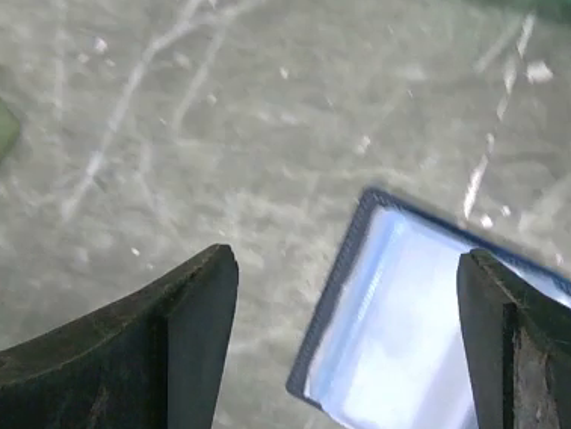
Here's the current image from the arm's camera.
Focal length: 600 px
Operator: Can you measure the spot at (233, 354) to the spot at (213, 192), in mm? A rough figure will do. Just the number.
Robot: 78
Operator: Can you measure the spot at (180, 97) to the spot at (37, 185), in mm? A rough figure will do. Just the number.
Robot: 105
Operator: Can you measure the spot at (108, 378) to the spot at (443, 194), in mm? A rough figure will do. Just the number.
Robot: 171
